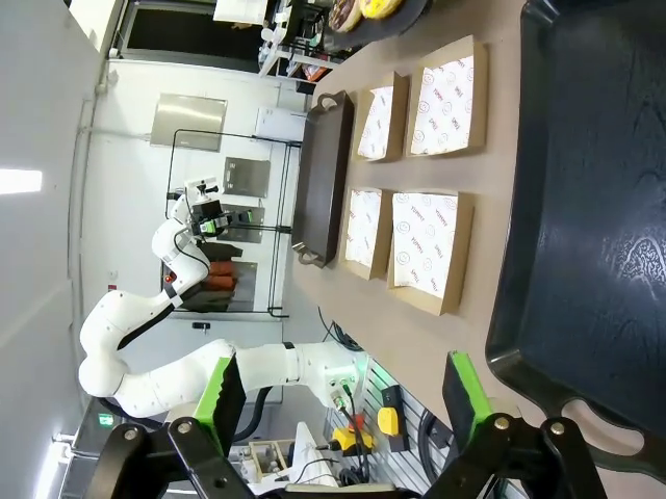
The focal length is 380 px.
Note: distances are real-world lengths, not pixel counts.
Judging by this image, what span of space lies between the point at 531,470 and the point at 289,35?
312.3 cm

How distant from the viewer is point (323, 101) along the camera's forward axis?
912 mm

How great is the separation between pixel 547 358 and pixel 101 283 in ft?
14.260

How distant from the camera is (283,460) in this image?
324.1 cm

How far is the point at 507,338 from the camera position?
335 mm

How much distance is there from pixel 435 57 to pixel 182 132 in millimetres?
3907

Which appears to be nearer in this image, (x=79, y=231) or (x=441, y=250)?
(x=441, y=250)

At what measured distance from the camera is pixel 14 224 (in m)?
2.035

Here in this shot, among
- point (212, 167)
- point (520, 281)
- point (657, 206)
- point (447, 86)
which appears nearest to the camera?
point (657, 206)

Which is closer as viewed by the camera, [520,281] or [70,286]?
[520,281]

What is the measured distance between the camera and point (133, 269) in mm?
3764

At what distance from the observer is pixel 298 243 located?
3.395ft

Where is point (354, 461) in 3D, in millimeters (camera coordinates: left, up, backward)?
(-54, -532, -894)

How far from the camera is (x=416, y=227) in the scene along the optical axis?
1.645ft

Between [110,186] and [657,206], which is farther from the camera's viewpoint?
[110,186]

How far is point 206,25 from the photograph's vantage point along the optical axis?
3648mm

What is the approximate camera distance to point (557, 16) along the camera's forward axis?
275mm

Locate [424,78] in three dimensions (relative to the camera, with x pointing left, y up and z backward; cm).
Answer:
(-12.9, 25.7, -48.7)

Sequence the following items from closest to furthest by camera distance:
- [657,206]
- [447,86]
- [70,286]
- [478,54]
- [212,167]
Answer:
[657,206] < [478,54] < [447,86] < [70,286] < [212,167]

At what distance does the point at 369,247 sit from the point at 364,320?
13.3 centimetres

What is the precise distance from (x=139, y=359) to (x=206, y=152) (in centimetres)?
248.8

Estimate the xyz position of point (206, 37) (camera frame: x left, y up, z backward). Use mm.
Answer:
(1468, 2550, -3680)

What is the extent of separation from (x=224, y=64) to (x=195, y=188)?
370.3 cm
